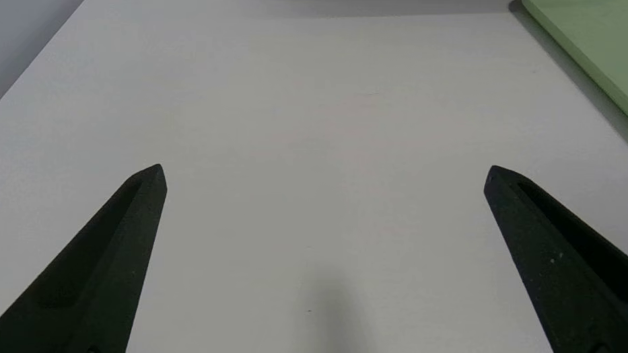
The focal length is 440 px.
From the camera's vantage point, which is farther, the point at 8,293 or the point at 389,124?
the point at 389,124

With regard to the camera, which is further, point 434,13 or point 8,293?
point 434,13

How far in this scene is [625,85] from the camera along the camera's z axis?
0.32m

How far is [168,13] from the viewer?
1.383 ft

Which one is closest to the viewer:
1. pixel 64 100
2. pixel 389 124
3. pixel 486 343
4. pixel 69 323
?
pixel 69 323

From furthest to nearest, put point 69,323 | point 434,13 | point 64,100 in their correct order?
point 434,13 > point 64,100 > point 69,323

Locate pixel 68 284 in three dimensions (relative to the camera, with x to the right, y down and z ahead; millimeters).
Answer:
(-44, 20, 75)

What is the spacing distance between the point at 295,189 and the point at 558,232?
16.4cm

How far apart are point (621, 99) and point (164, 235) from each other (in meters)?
0.30

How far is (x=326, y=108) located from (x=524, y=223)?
0.21 metres

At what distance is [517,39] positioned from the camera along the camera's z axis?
1.224 ft

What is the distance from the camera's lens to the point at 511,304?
0.638 ft

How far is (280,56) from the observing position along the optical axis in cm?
35.7

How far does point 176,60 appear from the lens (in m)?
0.35

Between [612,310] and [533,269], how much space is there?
0.03 m

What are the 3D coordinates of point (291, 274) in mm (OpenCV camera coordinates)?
(-11, 47, 206)

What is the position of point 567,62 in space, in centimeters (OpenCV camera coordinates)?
(19.5, -8.7, 34.5)

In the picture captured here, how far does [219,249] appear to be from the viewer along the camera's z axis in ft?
0.71

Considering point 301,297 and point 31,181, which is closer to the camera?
point 301,297

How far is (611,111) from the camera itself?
29.8 cm

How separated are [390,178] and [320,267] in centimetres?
7.3

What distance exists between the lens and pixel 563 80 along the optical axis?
0.33 meters
